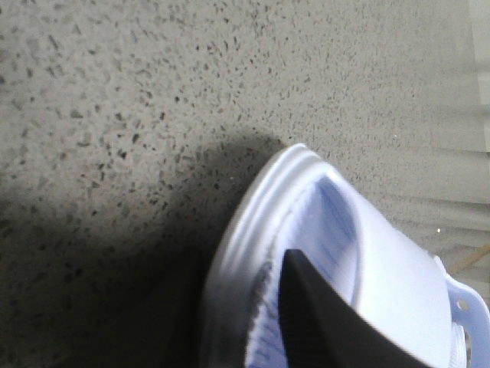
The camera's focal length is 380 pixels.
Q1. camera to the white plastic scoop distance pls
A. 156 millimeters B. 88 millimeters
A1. A.

